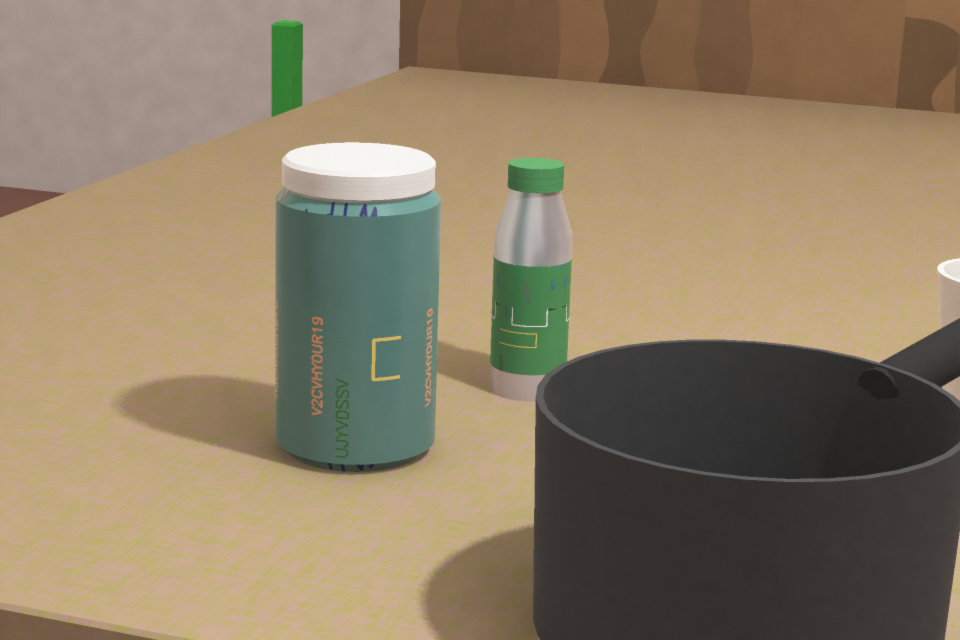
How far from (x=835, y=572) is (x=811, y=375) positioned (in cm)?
15.6

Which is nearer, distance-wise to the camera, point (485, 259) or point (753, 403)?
point (753, 403)

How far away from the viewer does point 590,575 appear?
708mm

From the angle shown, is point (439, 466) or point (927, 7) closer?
point (439, 466)

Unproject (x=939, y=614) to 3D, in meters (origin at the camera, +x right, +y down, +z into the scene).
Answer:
(0.175, 0.112, 0.723)

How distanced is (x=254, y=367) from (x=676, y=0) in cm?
107.0

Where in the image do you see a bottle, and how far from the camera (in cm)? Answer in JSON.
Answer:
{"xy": [530, 280], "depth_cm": 101.4}

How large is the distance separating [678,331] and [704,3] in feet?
3.011

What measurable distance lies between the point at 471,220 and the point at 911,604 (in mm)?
775

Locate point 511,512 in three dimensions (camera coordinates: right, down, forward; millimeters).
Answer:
(15, 89, 880)

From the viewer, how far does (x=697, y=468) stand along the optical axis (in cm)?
83.8

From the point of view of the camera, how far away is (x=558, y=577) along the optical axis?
28.64 inches

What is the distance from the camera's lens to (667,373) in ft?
2.701

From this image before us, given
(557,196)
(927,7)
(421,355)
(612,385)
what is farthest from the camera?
(927,7)

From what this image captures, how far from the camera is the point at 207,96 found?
4.763 meters

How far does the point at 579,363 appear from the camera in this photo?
2.600 feet

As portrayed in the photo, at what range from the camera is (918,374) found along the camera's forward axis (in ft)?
2.624

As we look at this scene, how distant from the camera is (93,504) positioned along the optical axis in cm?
87.4
